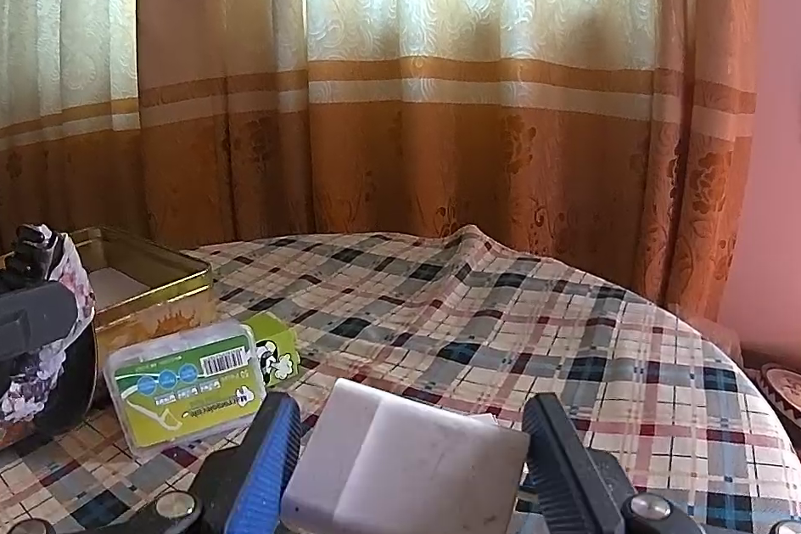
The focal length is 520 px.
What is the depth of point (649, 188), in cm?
60.6
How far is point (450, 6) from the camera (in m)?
0.677
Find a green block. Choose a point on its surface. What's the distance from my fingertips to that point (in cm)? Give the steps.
Where the fingertips would meet: at (413, 412), depth ≈ 12.9 cm
Green block: at (277, 349), depth ≈ 29.2 cm
Ahead = object depth - fingertip depth = 29.2 - 12.9 = 16.3 cm
Right of the fingertips ≈ -7.7 cm
Down from the fingertips ≈ 1.0 cm
Total distance = sqrt(ahead^2 + right^2 + down^2) = sqrt(16.3^2 + (-7.7)^2 + 1.0^2) = 18.1 cm
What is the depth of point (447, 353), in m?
0.323
